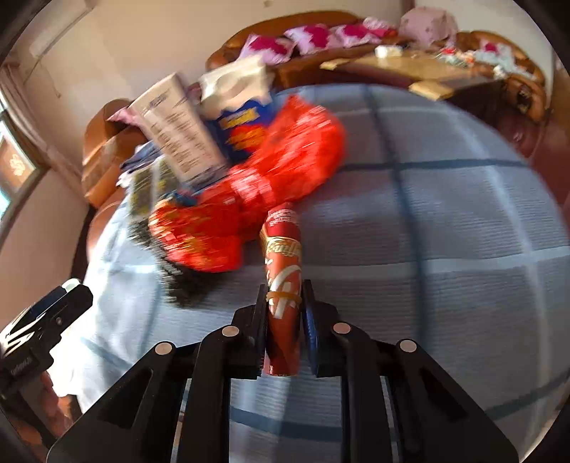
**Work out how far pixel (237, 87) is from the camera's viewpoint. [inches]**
I'd estimate 7.1 in.

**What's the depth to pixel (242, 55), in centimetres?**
It's about 150.6 cm away.

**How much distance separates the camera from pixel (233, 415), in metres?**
Depth: 0.102 m.

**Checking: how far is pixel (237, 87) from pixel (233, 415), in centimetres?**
Somewhere around 27.2 cm.

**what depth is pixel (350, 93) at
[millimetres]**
267 mm, roughly.

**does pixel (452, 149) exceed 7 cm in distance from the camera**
Yes.

